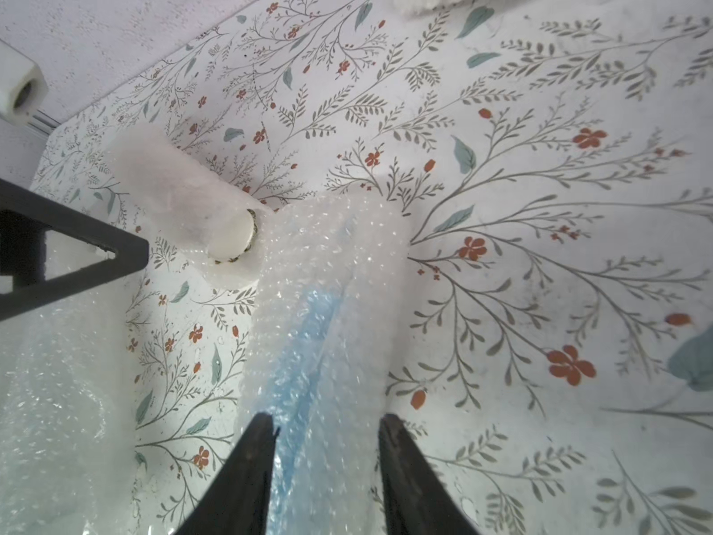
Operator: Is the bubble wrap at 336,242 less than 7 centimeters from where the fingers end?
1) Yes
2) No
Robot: 2
